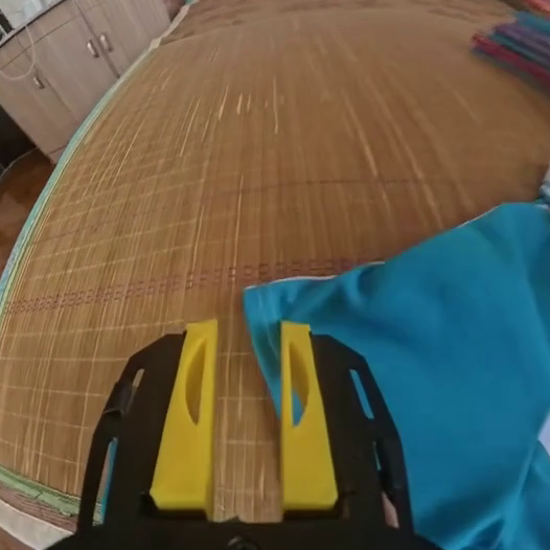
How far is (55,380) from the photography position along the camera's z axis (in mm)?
209

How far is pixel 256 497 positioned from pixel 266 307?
5.00 inches

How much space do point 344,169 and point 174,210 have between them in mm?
172

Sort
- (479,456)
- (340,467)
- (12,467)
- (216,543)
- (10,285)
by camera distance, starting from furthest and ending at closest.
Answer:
(10,285) → (12,467) → (479,456) → (340,467) → (216,543)

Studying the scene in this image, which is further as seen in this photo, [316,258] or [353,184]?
[353,184]

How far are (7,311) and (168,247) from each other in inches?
9.38

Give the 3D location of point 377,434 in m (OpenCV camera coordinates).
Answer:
(0.029, 0.043, 0.071)

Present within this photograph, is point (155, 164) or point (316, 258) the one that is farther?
point (155, 164)

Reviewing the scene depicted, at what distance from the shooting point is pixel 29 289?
0.911 feet

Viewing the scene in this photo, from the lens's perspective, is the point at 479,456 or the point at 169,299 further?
the point at 169,299

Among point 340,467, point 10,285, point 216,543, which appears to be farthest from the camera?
point 10,285

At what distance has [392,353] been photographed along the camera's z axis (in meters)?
0.188

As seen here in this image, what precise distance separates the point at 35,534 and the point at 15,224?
2203 mm

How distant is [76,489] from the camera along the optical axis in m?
0.155

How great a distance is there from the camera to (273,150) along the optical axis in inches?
12.22

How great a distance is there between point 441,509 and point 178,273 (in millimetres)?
265

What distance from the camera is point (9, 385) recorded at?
21.5cm

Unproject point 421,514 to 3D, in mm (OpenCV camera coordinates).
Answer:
(97, 145, 132)

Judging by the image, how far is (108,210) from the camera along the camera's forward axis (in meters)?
0.312

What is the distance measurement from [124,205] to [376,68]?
0.427 metres

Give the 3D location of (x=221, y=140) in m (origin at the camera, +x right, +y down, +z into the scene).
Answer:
(-0.062, -0.164, 0.338)

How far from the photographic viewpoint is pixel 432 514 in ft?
0.426

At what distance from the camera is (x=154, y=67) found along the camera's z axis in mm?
596
